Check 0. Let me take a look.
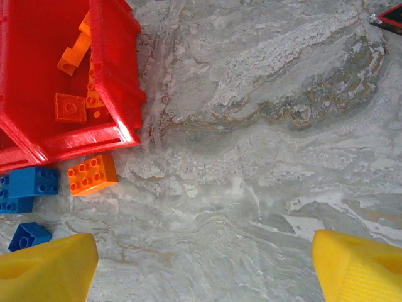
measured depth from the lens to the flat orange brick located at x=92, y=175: 10 in
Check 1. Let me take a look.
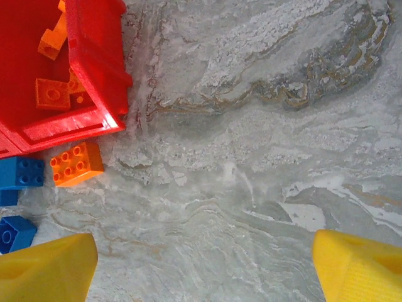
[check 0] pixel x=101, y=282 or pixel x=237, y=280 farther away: Pixel x=101, y=282
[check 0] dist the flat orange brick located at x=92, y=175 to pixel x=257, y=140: 7 in
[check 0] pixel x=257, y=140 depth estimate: 9 in
